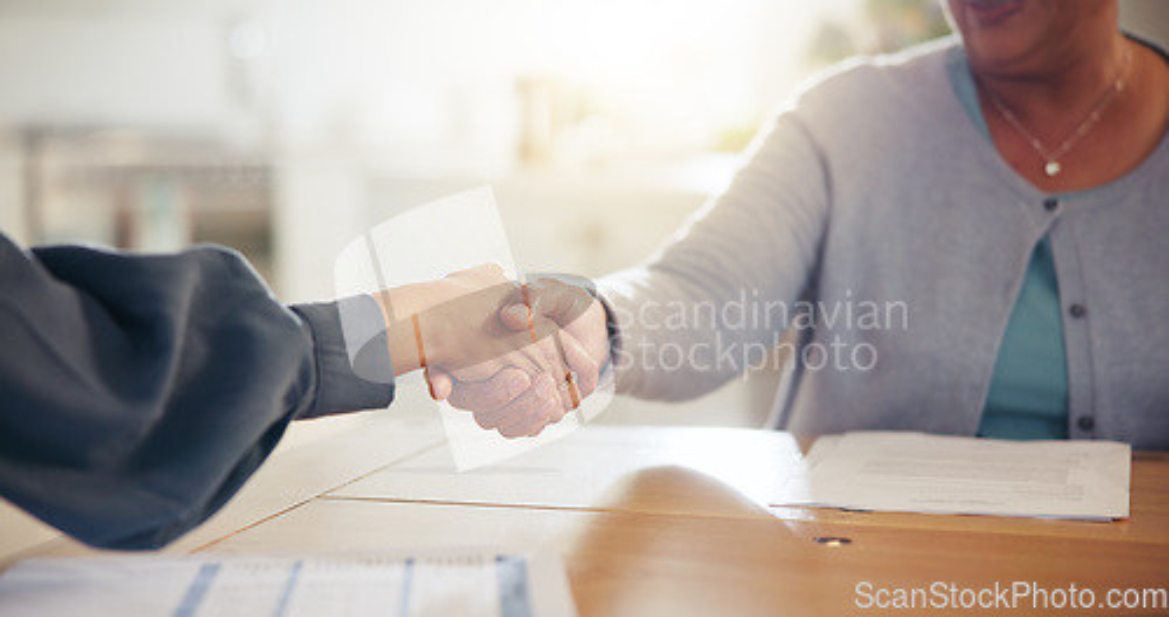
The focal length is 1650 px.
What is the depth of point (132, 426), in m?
1.085
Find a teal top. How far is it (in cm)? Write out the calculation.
Position in the image: (1027, 335)
Opposite edges: (962, 54), (1041, 438)
Apparent span = √((1041 − 962)² + (438 − 54)²) = 392 px
Physical span ≈ 38.3 cm
Distance from the camera = focal length × physical span ÷ apparent span = 1650 × 38.3 ÷ 392 = 161.2 cm
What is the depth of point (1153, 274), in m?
1.607
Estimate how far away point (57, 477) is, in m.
1.078
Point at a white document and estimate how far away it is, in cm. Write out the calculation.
Position in the image: (964, 475)
Opposite edges: (800, 475), (1128, 480)
Apparent span = √((1128 − 800)² + (480 − 475)²) = 328 px
Physical span ≈ 26.1 cm
Distance from the camera = focal length × physical span ÷ apparent span = 1650 × 26.1 ÷ 328 = 131.3 cm
